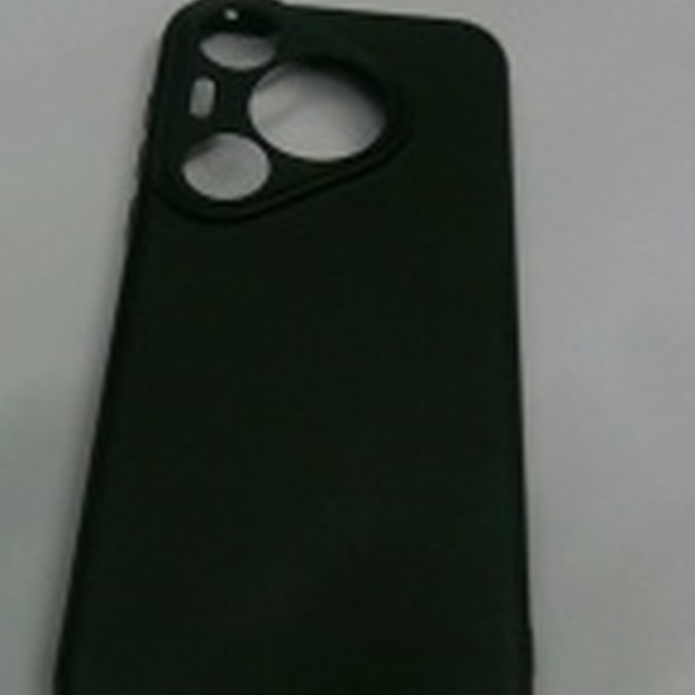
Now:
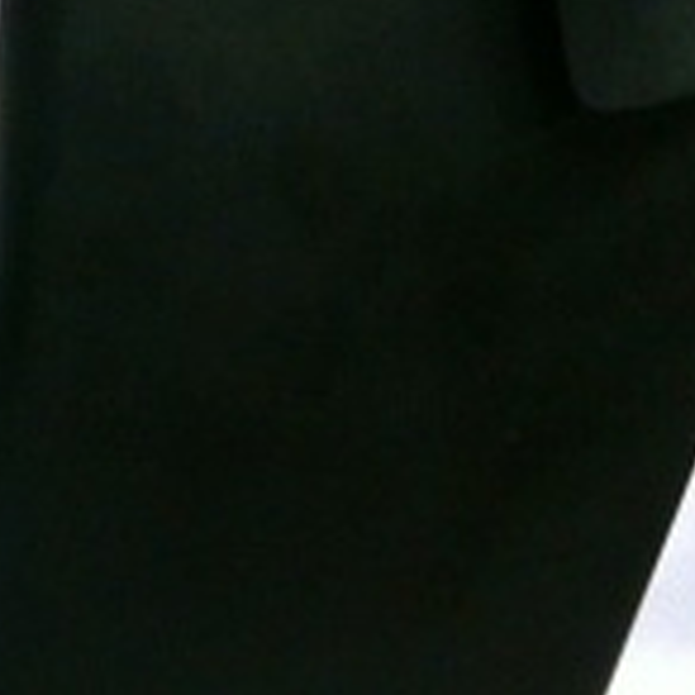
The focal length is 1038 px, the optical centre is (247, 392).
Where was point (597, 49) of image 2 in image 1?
moved
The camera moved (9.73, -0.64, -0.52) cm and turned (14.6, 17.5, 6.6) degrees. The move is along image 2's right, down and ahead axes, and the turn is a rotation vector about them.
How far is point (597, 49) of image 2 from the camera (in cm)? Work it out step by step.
In image 1: it moved, so can't triangulate
Depth by eye ~ 7.1 cm
